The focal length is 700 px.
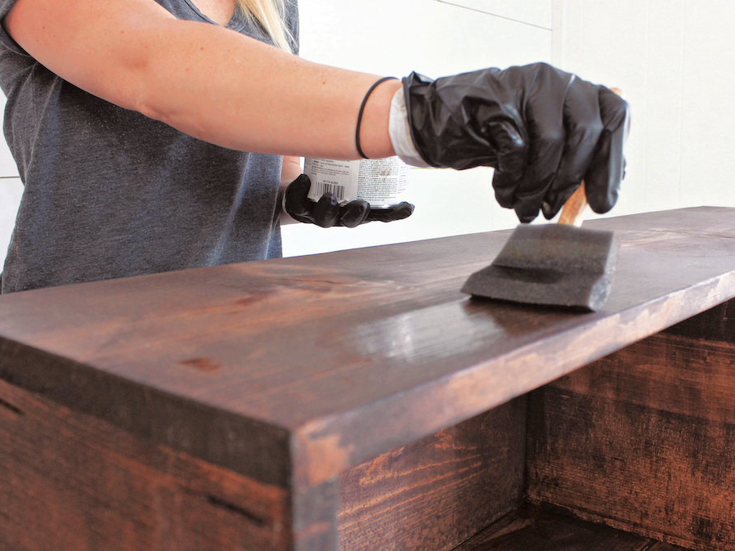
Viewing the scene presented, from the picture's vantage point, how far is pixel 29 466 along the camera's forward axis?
1.54 feet

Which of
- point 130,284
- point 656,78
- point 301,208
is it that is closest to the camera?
point 130,284

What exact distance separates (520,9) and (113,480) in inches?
122

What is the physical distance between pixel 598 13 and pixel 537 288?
9.77 ft

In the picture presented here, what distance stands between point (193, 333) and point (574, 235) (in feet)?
1.06

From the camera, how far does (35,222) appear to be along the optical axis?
1.04 m

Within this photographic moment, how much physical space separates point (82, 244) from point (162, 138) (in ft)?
0.65

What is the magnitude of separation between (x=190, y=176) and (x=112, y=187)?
0.12 m

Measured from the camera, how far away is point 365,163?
0.99 m

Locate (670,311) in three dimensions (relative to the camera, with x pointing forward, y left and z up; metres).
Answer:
(0.59, -0.26, -0.03)

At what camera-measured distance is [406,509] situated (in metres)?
0.93

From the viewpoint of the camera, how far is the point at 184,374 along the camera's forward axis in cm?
39

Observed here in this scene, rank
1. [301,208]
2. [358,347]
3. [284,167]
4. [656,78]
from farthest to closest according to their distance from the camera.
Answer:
[656,78] → [284,167] → [301,208] → [358,347]

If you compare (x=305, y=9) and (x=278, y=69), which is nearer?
(x=278, y=69)

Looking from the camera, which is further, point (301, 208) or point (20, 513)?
point (301, 208)

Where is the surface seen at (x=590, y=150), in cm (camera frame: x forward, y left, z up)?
(57, -19, 10)

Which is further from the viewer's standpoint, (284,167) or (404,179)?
(284,167)

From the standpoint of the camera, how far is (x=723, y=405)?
2.87 ft

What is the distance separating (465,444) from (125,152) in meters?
0.66

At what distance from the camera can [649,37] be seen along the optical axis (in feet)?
9.64

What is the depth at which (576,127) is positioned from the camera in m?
0.56

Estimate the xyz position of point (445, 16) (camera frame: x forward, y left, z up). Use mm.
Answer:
(2709, -303, 1007)

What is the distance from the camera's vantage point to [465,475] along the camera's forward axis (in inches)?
39.4
